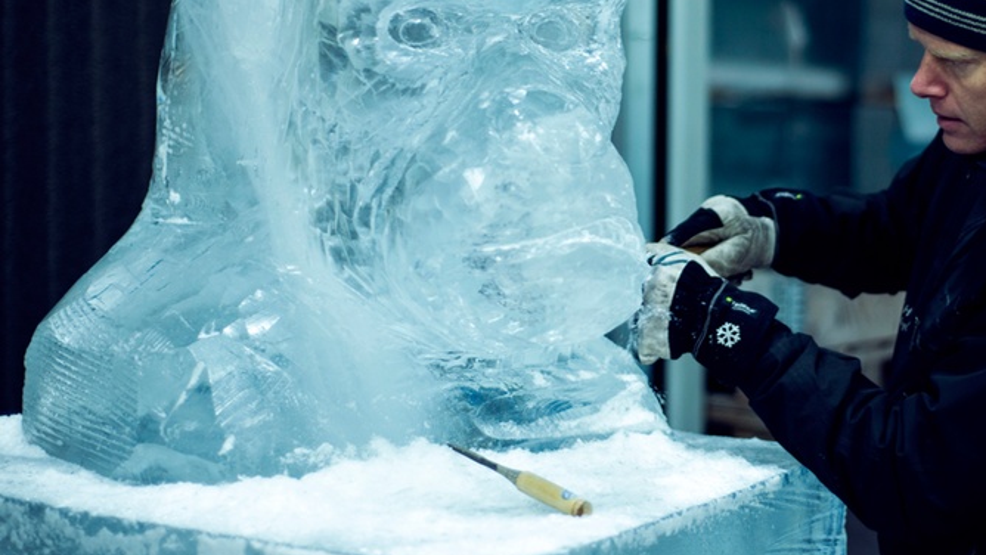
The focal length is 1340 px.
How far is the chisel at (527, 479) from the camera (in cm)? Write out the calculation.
Edge pixels: (450, 443), (589, 515)
Physical size ≈ 15.2 cm
Size in pixels = √((589 - 450)² + (515 - 443)²) = 157 px
Depth = focal length · physical size / size in pixels = 1340 · 15.2 / 157 = 129.7 cm
